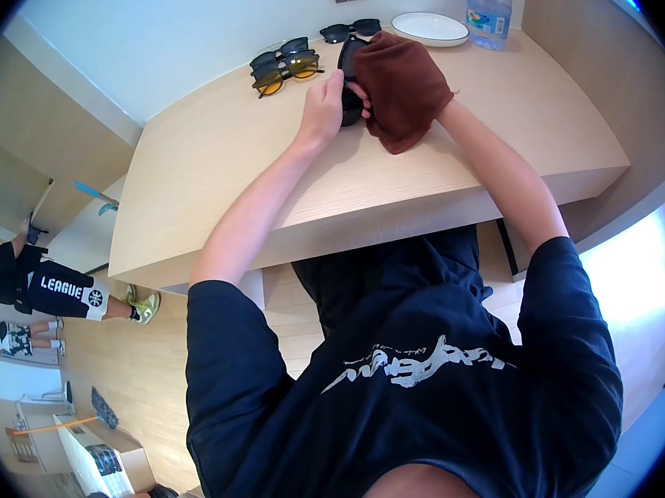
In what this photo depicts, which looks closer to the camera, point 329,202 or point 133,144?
point 329,202

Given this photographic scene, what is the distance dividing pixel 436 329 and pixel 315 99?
0.344 meters

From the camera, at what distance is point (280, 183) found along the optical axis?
0.302m

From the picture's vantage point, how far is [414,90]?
25.3cm

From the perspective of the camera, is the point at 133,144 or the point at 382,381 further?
the point at 133,144

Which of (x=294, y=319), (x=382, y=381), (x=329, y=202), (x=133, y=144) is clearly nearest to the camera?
(x=382, y=381)

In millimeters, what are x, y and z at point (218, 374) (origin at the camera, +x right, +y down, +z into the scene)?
(-115, 129, 219)

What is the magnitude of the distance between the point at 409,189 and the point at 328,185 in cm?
10.6

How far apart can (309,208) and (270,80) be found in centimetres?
31.3

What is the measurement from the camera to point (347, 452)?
0.521 ft

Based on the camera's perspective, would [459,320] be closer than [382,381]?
No

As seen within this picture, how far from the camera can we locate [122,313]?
1151 mm

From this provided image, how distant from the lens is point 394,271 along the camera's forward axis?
0.448 meters

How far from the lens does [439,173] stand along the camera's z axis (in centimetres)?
30.3

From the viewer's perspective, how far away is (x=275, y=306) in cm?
109.2

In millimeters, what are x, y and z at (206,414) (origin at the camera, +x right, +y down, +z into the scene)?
(-117, 155, 179)

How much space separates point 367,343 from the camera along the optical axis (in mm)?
323

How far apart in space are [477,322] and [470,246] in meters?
0.227

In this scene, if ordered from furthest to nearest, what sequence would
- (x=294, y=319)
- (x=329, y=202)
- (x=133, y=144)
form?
1. (x=294, y=319)
2. (x=133, y=144)
3. (x=329, y=202)

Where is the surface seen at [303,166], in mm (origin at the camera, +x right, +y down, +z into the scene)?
(-36, -105, 311)

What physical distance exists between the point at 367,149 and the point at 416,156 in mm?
69

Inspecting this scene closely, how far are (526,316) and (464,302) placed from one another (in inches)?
5.30

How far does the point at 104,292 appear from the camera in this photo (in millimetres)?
886
